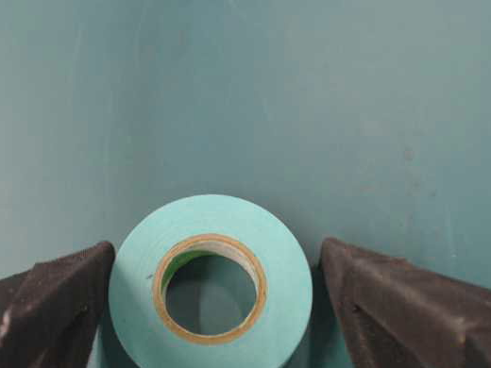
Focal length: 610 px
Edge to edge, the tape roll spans 53 mm.
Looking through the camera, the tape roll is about 153 mm away.
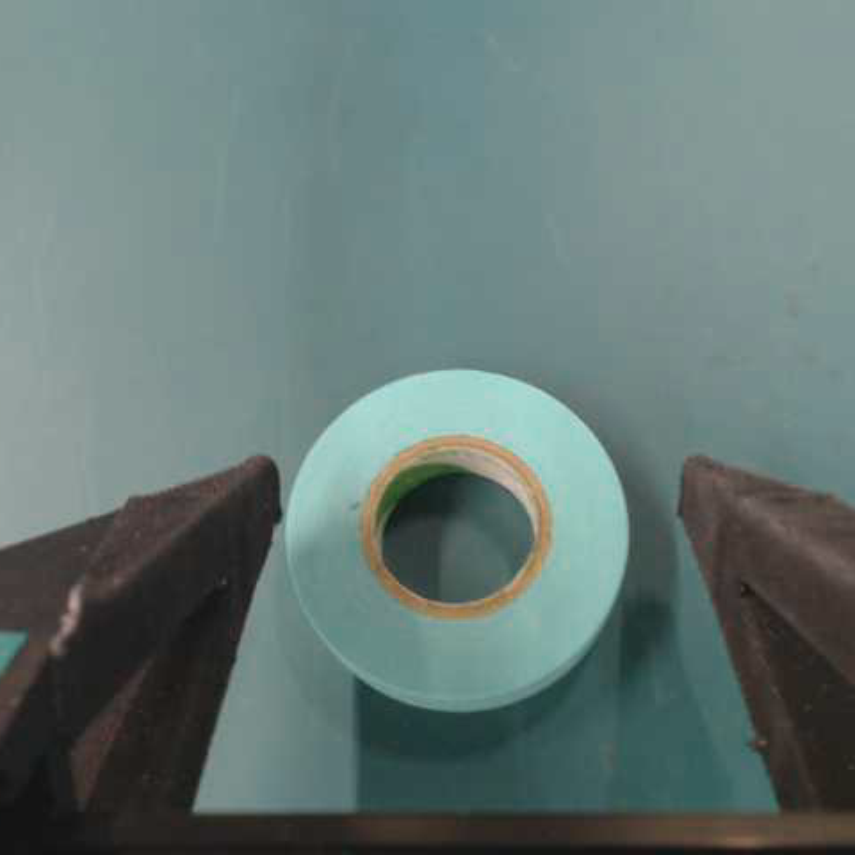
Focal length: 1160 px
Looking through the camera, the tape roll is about 172 mm away.
